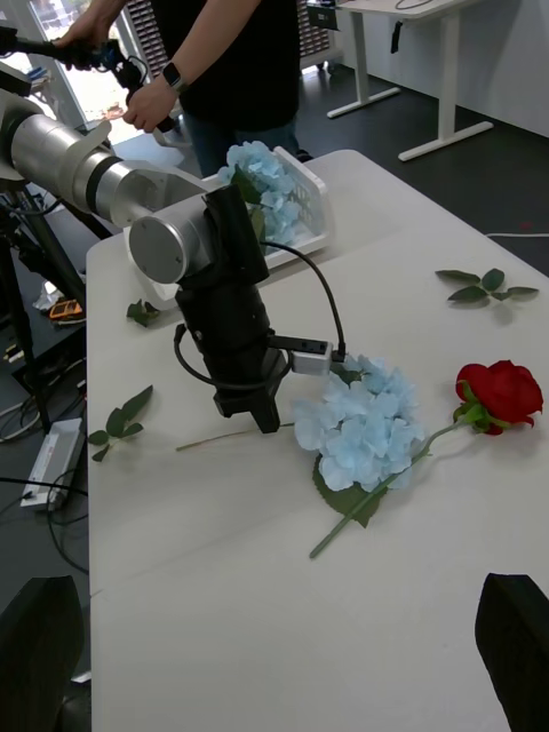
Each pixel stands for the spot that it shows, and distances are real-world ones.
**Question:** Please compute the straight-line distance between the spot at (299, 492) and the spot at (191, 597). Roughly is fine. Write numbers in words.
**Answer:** six inches

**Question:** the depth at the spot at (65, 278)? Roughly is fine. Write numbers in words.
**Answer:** forty-five inches

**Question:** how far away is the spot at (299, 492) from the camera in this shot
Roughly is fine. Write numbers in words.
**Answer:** twenty-one inches

